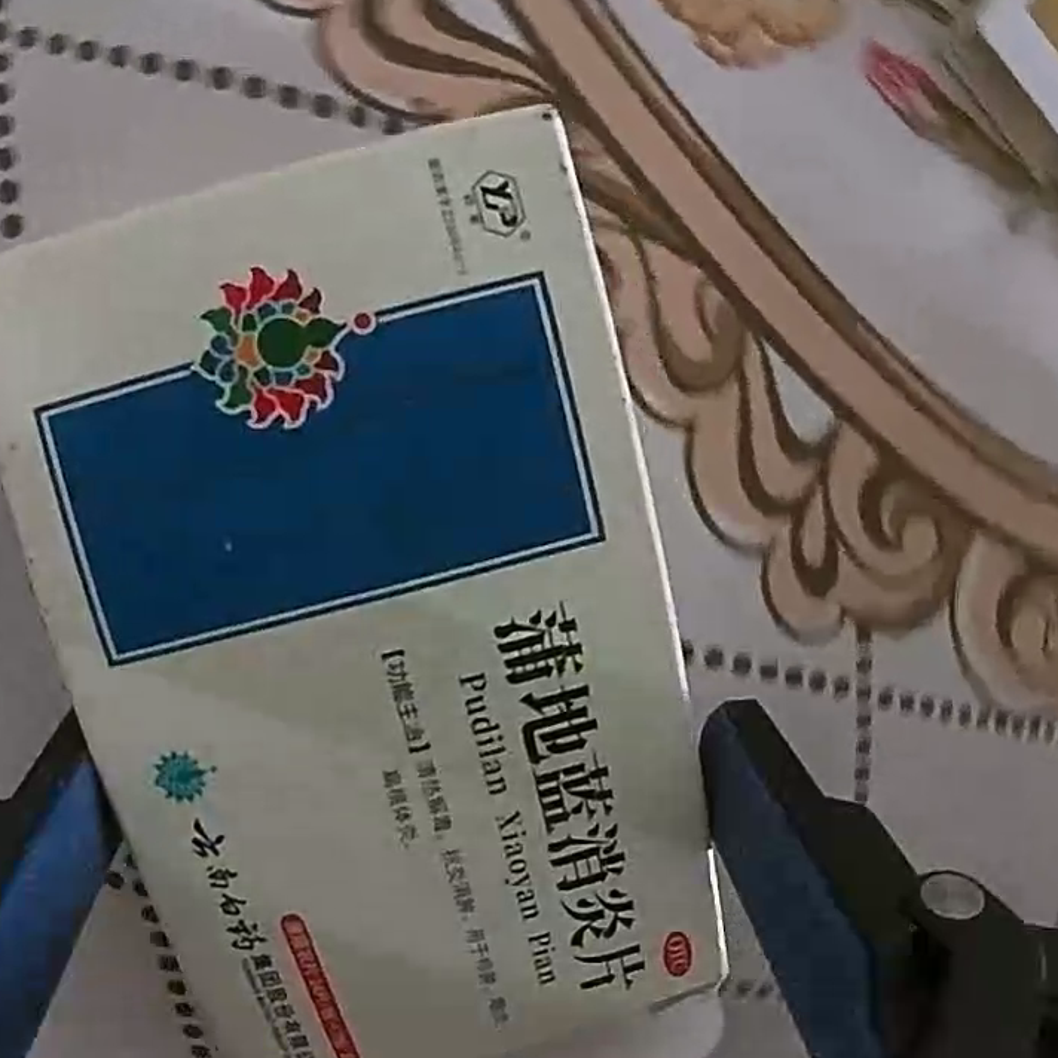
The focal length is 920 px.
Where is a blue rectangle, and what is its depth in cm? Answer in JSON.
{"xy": [443, 459], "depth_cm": 9.2}
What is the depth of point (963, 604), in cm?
15.6
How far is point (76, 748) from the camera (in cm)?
9.7
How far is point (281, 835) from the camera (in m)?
0.10
